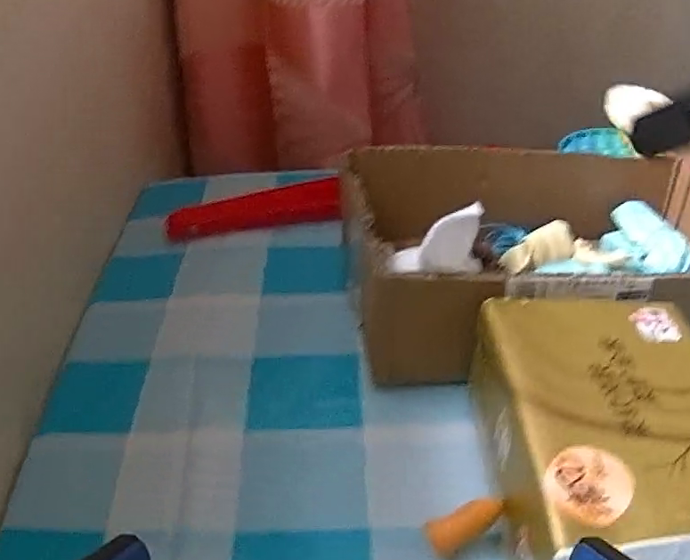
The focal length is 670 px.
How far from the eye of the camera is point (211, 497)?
0.265 meters

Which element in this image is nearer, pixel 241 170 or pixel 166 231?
pixel 166 231

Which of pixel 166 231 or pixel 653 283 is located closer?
pixel 653 283

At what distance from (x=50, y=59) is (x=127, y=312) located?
159 mm

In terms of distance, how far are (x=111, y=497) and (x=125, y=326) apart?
128 mm

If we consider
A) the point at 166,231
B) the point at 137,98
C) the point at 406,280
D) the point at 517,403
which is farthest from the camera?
the point at 137,98

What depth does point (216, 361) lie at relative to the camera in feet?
1.125

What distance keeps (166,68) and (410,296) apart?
1.434ft

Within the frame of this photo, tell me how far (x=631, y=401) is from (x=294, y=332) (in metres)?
0.193

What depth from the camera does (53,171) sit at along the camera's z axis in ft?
1.140

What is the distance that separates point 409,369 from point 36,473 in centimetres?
18.5

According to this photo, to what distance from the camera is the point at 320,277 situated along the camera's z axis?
0.410m

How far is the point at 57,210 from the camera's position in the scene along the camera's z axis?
1.163 ft

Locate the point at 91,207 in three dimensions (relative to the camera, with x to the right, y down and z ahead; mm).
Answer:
(-165, -51, 411)

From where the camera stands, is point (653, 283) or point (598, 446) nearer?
point (598, 446)

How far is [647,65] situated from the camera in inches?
45.07

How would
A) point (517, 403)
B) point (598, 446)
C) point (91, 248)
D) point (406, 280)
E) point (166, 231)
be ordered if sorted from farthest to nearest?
1. point (166, 231)
2. point (91, 248)
3. point (406, 280)
4. point (517, 403)
5. point (598, 446)

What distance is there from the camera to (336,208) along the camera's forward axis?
46.7 cm

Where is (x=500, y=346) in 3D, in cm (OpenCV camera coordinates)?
(6.1, 2.5, 25.4)

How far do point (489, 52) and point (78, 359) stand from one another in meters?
1.007

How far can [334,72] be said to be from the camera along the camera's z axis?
563mm

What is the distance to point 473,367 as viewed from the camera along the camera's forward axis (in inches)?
11.69

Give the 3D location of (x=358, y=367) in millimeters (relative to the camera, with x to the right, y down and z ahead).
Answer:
(7, 44, 335)
